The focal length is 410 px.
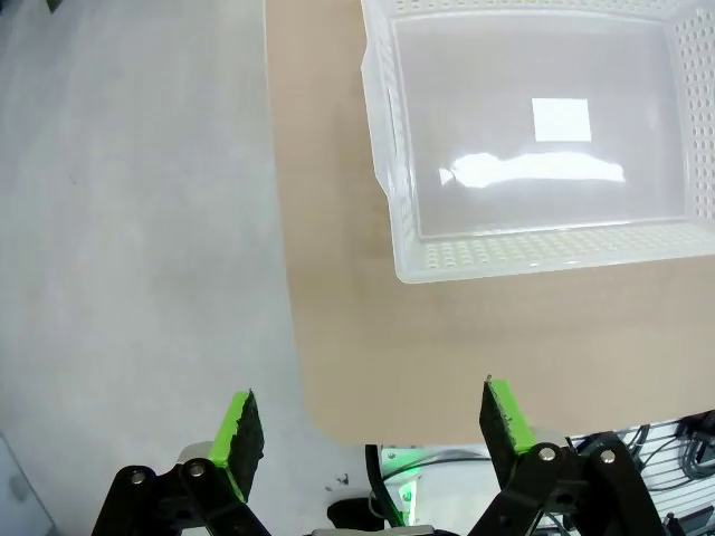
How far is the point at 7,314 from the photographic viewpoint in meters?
1.644

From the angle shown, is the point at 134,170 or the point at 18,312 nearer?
the point at 134,170

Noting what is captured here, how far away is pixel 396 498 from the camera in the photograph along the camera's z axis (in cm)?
54.8

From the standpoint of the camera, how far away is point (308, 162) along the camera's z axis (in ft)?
1.067

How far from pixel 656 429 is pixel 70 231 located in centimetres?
196.5

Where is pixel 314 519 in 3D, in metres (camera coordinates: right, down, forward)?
(-0.193, 1.120, 1.606)

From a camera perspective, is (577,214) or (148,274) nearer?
(577,214)

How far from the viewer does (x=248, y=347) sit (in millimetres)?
1399

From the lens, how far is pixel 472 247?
0.299 metres

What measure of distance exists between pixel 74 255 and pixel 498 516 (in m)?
1.841

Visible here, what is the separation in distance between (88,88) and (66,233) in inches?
24.31

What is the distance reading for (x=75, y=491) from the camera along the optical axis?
6.574ft

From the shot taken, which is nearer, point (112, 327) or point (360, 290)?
point (360, 290)

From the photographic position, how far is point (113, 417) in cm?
165.4

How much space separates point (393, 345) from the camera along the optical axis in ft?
1.167

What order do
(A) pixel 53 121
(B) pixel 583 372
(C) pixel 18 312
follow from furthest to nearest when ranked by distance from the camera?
(C) pixel 18 312, (A) pixel 53 121, (B) pixel 583 372

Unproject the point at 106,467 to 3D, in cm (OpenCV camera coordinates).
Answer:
(-141.9, 109.7, 180.4)

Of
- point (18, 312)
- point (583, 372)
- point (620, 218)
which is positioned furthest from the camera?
point (18, 312)

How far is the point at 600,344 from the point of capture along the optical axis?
32.2cm

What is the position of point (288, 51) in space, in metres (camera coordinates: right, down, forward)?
(-0.057, -0.186, 0.302)

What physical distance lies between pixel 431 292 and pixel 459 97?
16.1cm

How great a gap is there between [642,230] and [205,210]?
1269 mm

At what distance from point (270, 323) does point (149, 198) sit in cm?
63.3
